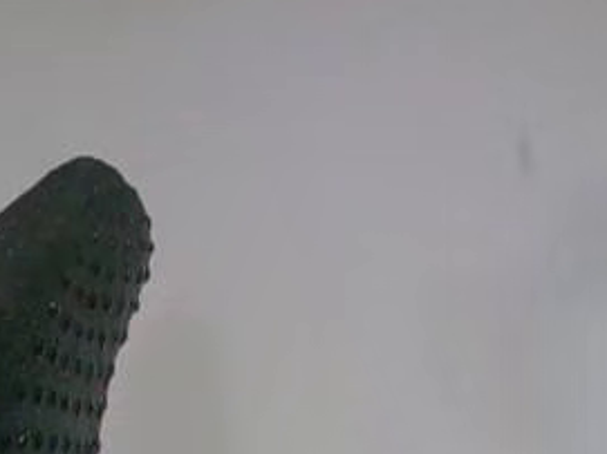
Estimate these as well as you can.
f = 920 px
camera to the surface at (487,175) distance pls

From the lens, the surface at (487,175) is about 12.0 in away.

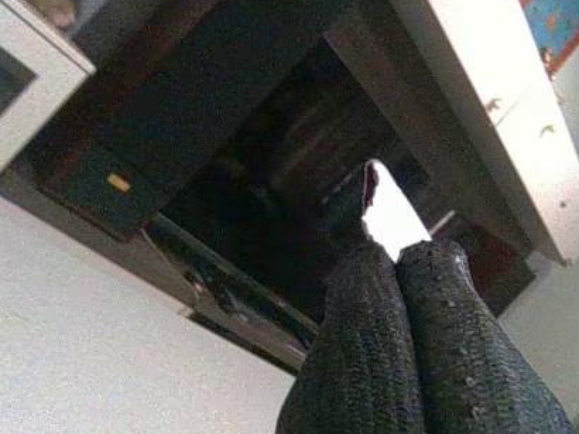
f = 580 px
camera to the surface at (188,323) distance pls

From the lens, the surface at (188,323) is about 33.2 in away.

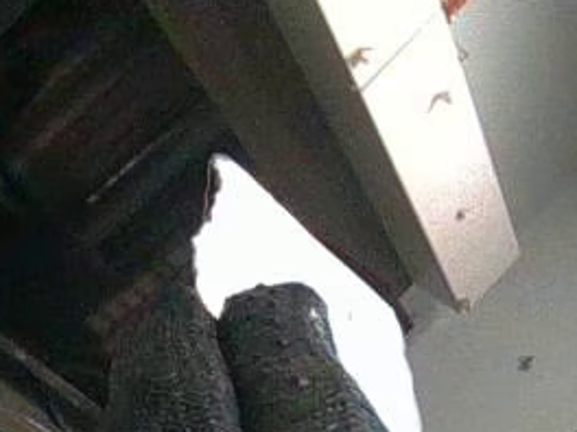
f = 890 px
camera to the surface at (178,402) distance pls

From the lens, the surface at (178,402) is about 2.7 in away.

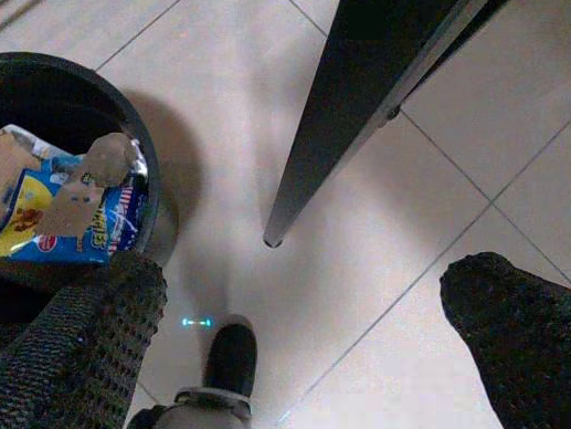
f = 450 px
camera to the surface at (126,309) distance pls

From the lens, the surface at (126,309) is about 3.2 in away.

